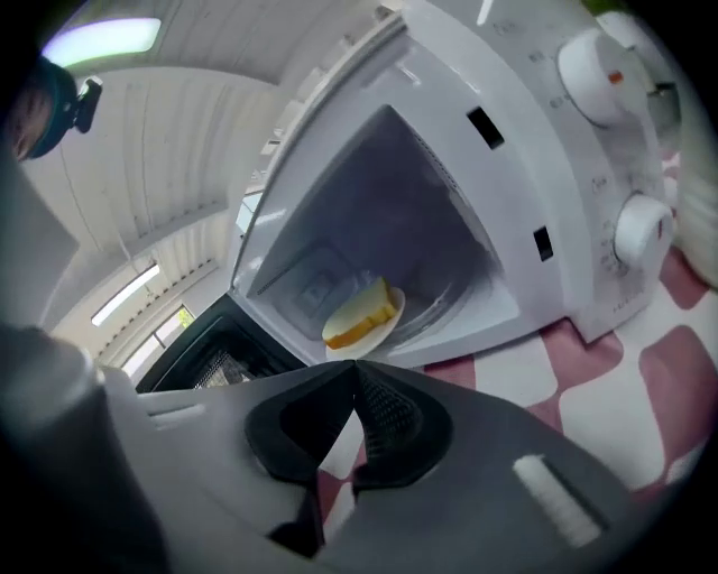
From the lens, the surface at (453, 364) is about 166 millimeters away.
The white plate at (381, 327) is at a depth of 208 millimeters.
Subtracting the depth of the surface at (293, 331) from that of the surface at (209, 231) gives 2175 millimeters.
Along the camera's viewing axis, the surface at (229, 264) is 3485 millimeters out.
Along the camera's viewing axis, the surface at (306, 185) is 106 millimeters out.
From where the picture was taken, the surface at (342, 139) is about 82 millimeters away.
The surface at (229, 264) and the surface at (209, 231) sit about 1221 millimeters from each other.
